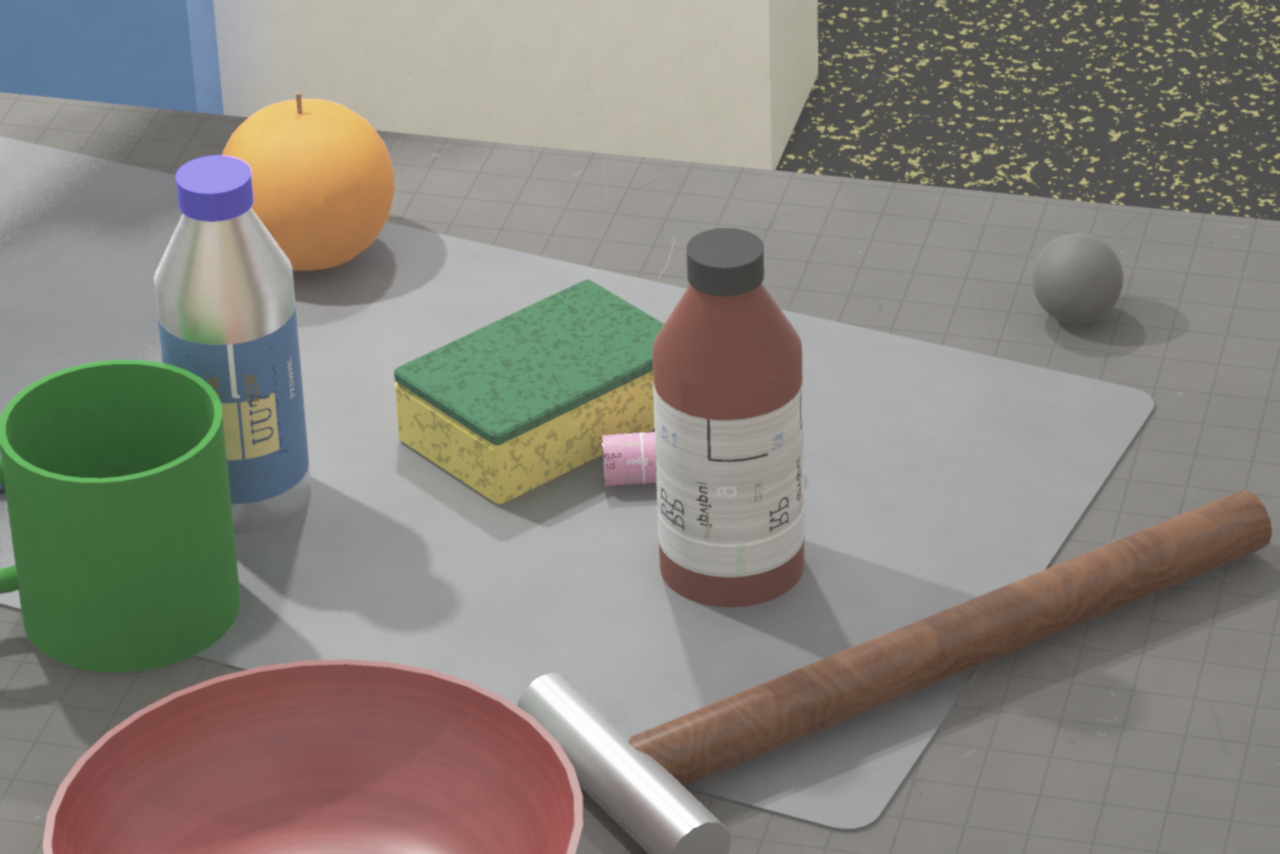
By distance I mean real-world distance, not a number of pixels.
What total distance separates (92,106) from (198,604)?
0.46 meters

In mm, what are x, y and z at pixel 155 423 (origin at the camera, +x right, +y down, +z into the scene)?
(-195, -1, 1759)

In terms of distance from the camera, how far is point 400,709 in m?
1.64

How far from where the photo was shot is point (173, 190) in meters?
2.04

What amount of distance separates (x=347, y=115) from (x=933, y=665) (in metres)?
0.43

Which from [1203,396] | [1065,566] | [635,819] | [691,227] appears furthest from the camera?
[691,227]

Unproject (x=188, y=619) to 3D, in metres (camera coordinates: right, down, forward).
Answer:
(-0.178, 0.076, 1.722)

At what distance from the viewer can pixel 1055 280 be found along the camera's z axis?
189.8 centimetres

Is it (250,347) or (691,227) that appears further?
(691,227)

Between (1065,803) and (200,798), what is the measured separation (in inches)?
12.73

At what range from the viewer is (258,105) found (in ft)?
11.60

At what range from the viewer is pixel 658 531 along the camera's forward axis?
1762 mm

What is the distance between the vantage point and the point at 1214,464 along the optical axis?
182.6 cm

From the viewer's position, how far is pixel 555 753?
1592mm

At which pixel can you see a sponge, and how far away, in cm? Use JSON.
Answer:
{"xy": [531, 391], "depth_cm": 181.9}

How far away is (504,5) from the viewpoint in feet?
11.25

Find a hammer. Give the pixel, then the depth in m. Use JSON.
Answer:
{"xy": [867, 675], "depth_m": 1.672}

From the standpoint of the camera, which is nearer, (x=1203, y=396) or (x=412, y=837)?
(x=412, y=837)

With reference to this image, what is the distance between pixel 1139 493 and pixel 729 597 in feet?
0.61
